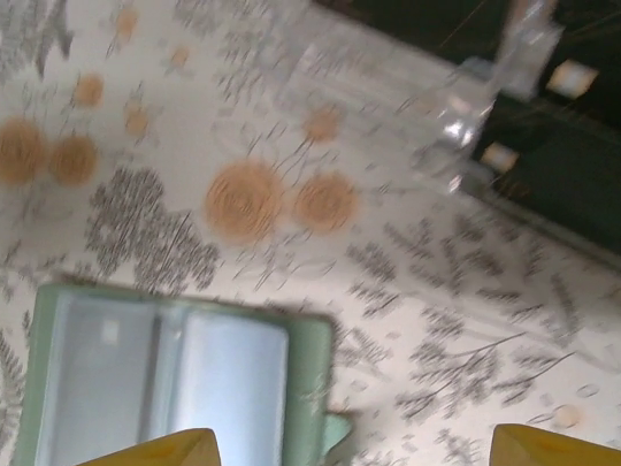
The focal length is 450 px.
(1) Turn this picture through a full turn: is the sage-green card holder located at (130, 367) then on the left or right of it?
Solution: left
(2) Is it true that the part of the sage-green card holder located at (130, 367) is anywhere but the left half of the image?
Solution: no
